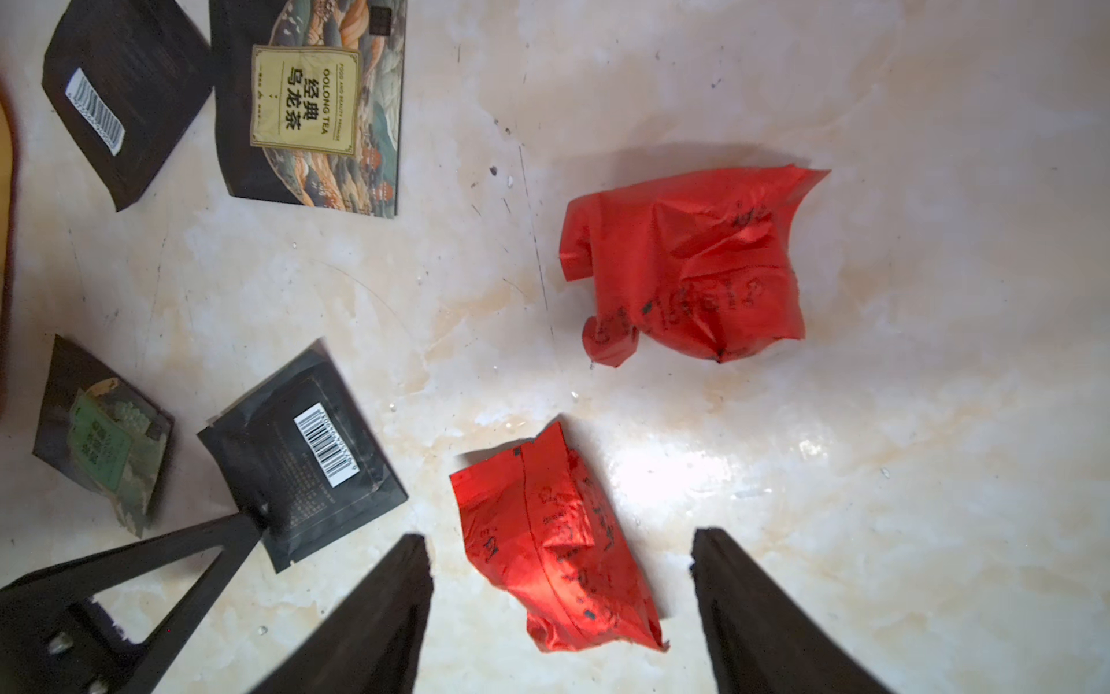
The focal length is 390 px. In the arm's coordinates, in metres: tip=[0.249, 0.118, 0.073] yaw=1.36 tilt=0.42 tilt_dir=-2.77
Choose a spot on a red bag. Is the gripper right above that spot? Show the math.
Red bag: pixel (541, 531)
Going straight down, the gripper lands at: (598, 455)
Gap right in the image ≈ -0.017 m
Gap up in the image ≈ -0.019 m
Image right, in the arm's axes = (cos(yaw), sin(yaw)) = (cos(1.36), sin(1.36)) = (0.209, 0.978)
Image up, in the arm's axes = (-sin(yaw), cos(yaw)) = (-0.978, 0.209)
Move = gap right × image right + gap up × image up = -0.017 × (0.209, 0.978) + (-0.019) × (-0.978, 0.209) = (0.015, -0.021) m
Goal = tip + move = (0.249, 0.118) + (0.015, -0.021) = (0.264, 0.097) m
Distance to move = √(0.015² + (-0.021)²) = 0.026 m
Lined up (within 0.02 m)? 0.026 ≥ 0.02, so no
